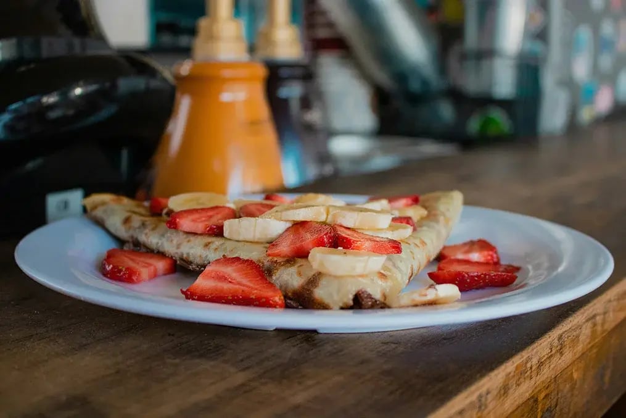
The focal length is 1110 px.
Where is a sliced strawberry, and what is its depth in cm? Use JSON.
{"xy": [235, 284], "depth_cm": 44.1}
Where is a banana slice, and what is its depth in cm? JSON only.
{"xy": [345, 261], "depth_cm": 43.5}
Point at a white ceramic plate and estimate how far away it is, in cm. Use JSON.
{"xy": [160, 296], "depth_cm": 45.8}
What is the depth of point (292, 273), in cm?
45.0
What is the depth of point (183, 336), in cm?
43.5
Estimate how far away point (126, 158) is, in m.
0.681
